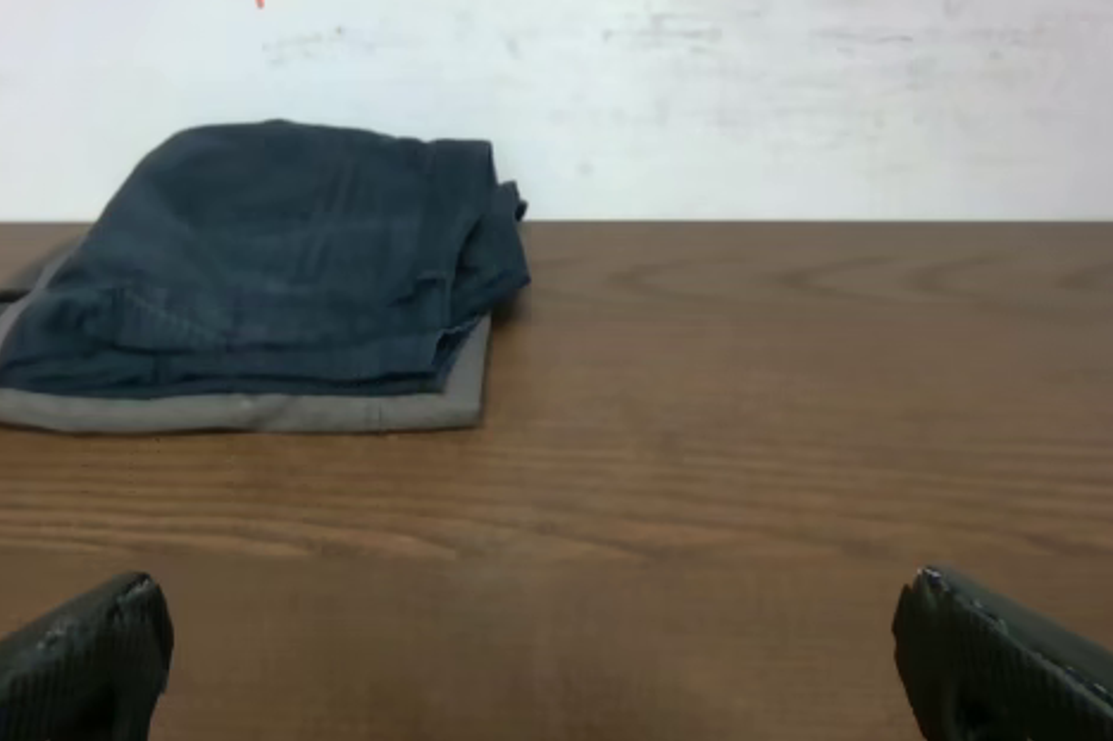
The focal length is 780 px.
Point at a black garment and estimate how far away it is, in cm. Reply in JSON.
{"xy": [296, 260], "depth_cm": 45.1}
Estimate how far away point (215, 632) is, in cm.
28.9
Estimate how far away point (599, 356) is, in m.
0.450
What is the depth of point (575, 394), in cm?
41.7
